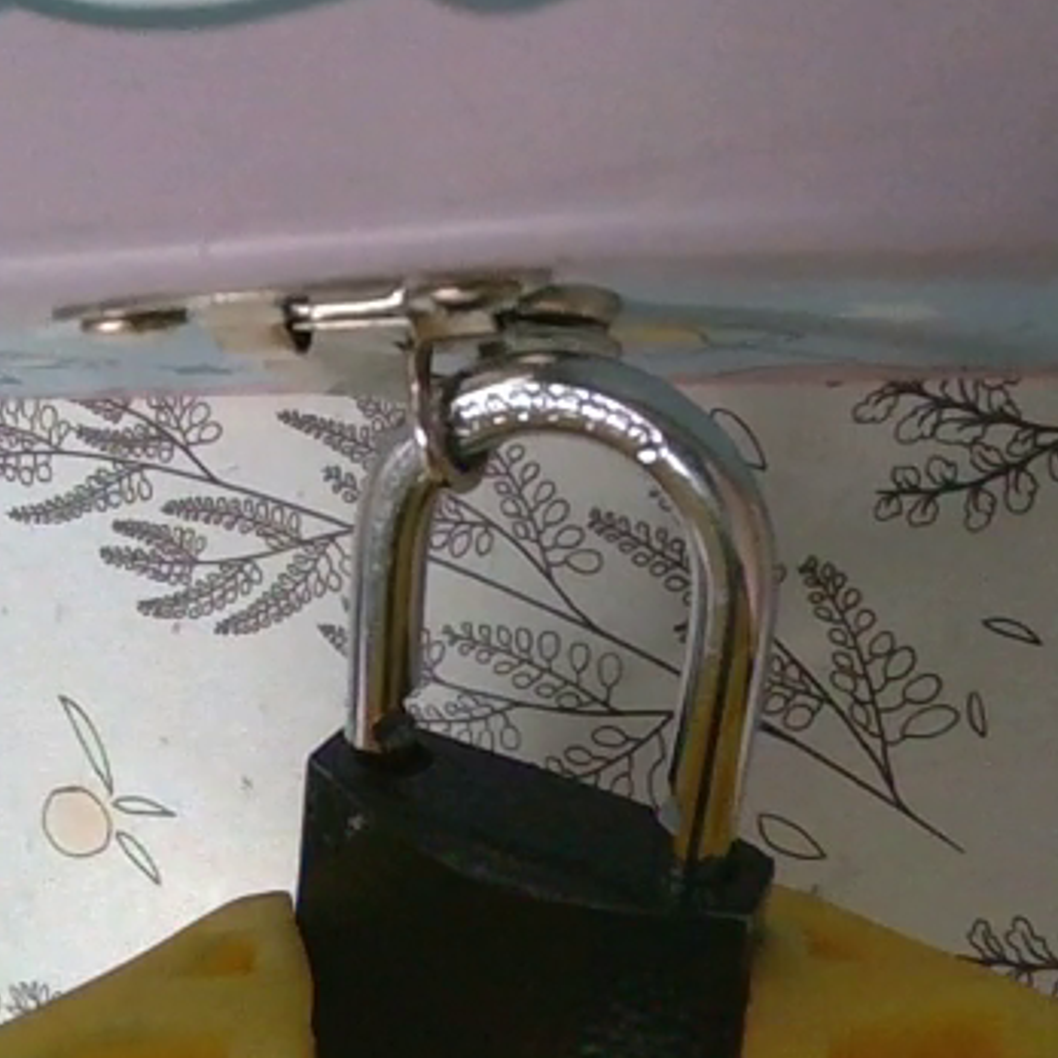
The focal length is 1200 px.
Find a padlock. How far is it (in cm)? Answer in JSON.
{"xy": [529, 946], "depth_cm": 7.5}
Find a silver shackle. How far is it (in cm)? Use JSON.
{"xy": [583, 397], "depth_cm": 7.1}
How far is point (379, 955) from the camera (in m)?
0.08
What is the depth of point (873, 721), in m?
0.11
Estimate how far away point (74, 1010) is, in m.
0.07
